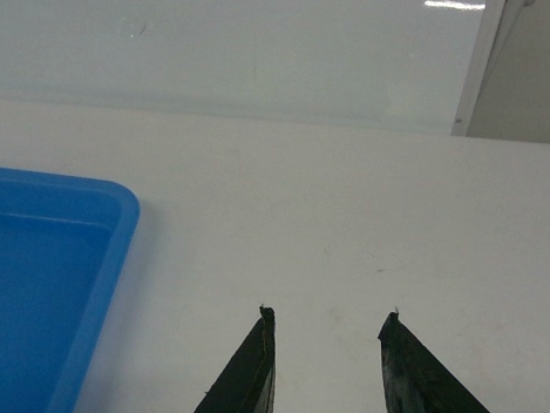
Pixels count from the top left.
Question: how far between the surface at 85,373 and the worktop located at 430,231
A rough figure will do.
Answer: 30 centimetres

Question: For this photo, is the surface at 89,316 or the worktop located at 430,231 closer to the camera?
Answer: The surface at 89,316

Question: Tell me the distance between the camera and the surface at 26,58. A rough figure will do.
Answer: 49 centimetres

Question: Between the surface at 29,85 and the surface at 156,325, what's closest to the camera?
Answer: The surface at 156,325

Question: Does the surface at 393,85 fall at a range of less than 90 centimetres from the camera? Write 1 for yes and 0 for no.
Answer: 1

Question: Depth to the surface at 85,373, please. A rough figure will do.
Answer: 26 centimetres

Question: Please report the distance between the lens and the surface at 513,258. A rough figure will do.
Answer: 40 centimetres

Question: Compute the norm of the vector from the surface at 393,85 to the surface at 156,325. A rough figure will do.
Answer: 36 centimetres

